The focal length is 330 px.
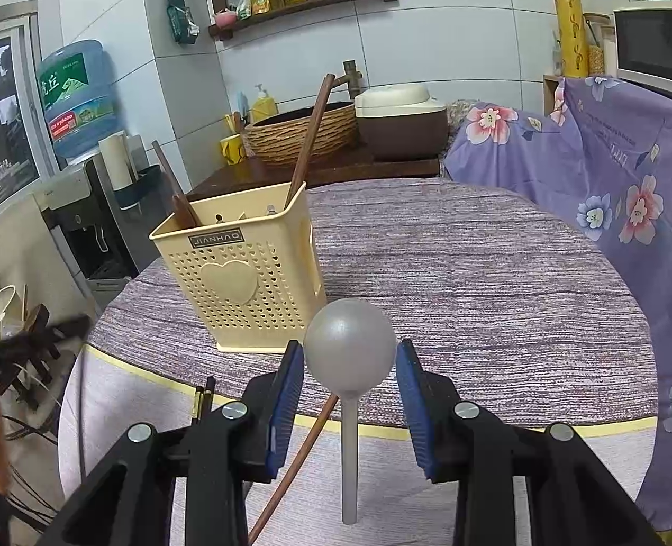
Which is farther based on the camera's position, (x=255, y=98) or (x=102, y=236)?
(x=255, y=98)

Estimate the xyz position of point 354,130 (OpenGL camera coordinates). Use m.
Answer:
(0.051, 0.421, -0.897)

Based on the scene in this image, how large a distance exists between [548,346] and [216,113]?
130.4 cm

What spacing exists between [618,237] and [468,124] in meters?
0.472

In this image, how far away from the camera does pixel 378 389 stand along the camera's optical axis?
27.2cm

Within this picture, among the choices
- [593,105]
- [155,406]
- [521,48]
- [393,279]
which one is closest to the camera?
[155,406]

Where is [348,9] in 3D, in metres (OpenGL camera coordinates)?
(0.034, 0.969, -0.909)

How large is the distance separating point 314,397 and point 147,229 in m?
0.998

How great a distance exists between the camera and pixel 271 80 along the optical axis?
1.124 meters

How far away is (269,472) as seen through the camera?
0.219ft

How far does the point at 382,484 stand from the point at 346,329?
0.159 metres

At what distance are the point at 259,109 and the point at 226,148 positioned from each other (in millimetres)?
200

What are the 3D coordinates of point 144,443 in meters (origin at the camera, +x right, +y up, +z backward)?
(-0.048, -0.043, -0.063)

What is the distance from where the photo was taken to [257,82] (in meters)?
1.136

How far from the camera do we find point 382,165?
793mm

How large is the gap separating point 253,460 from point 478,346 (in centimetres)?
26.4

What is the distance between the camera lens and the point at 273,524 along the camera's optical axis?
7.25 inches

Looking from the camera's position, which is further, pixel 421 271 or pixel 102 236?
pixel 102 236

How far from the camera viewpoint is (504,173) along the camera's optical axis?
27.00 inches

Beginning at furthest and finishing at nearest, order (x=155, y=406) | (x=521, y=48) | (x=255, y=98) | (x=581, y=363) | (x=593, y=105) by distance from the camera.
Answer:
(x=255, y=98)
(x=521, y=48)
(x=593, y=105)
(x=155, y=406)
(x=581, y=363)

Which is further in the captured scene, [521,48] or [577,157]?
[521,48]

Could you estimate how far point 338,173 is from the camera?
2.718 feet

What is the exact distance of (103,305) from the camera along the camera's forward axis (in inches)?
41.31
